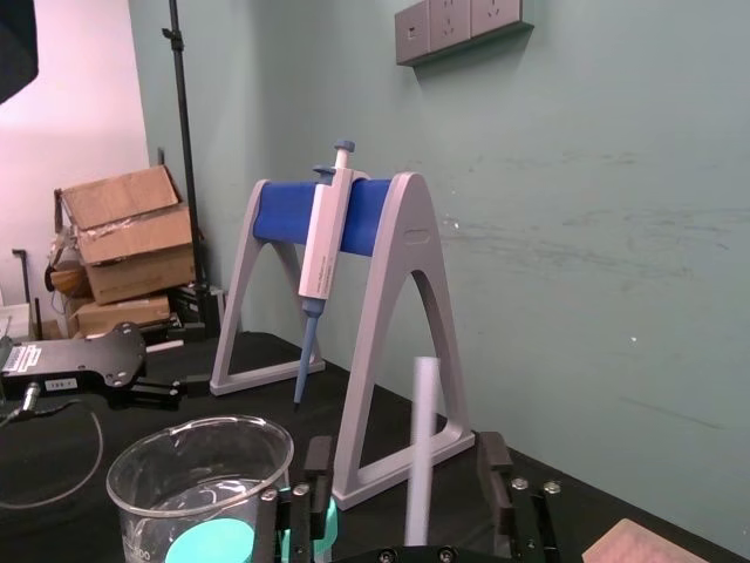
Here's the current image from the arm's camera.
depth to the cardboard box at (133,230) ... 1.634 meters
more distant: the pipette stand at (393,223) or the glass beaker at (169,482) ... the pipette stand
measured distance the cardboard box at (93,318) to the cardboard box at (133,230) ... 0.332 meters
